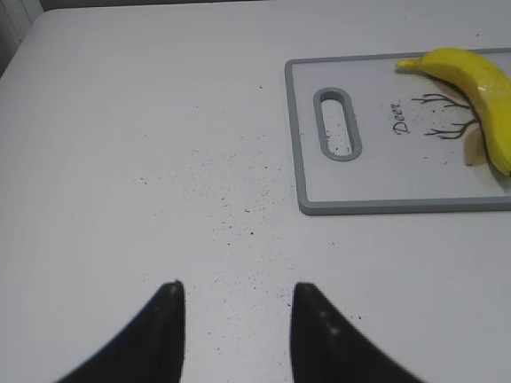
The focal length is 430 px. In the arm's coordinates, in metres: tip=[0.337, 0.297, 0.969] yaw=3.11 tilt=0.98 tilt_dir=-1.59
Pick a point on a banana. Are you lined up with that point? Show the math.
Banana: pixel (476, 75)
Spot straight below the gripper: below the image
Error right in the image: about 0.241 m
Error up in the image: about 0.318 m
Image right, in the arm's axes = (cos(yaw), sin(yaw)) = (cos(3.11), sin(3.11)) = (-1.000, 0.032)
Image up, in the arm's axes = (-sin(yaw), cos(yaw)) = (-0.032, -1.000)
Move = error right * image right + error up * image up = 0.241 * (-1.000, 0.032) + 0.318 * (-0.032, -1.000) = (-0.251, -0.310) m
Target = tip + move = (0.337, 0.297) + (-0.251, -0.310) = (0.086, -0.013) m
Distance to move = sqrt((-0.251)^2 + (-0.310)^2) = 0.399 m
Lined up (within 0.02 m)? 0.399 >= 0.02, so no
